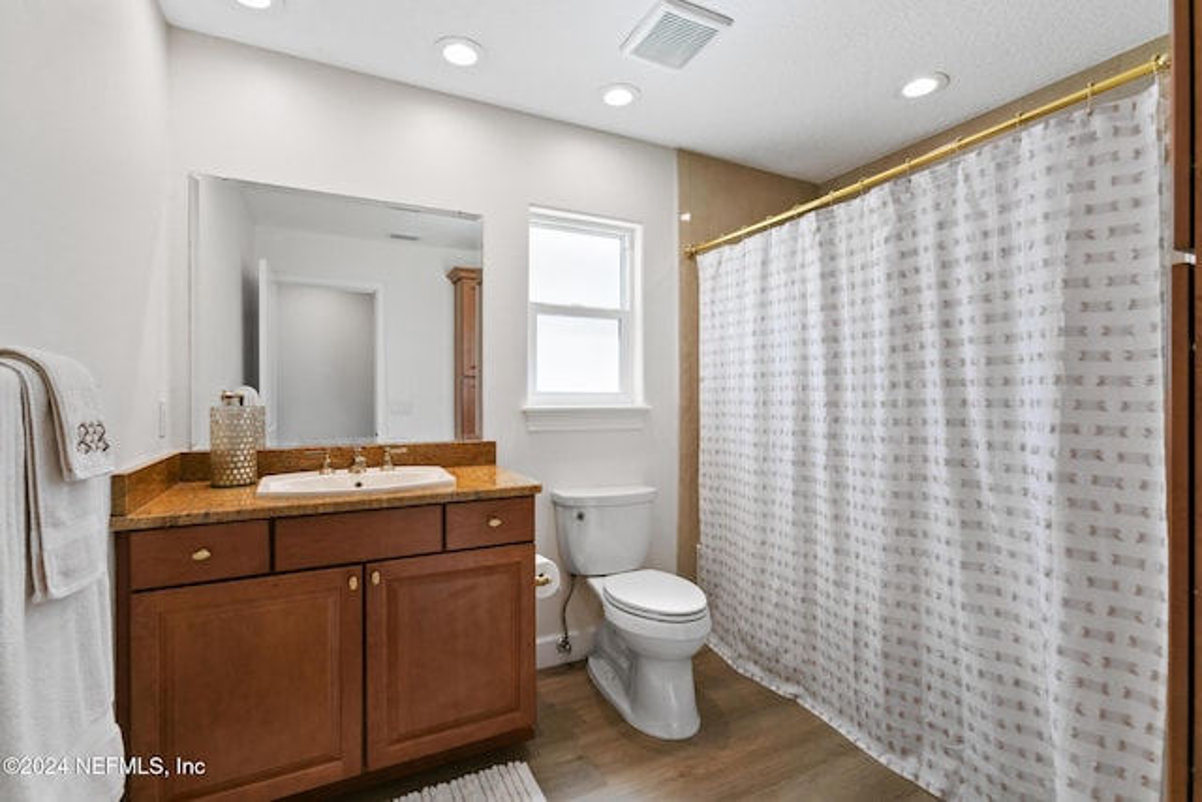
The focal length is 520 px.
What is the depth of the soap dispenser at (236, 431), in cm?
170.9
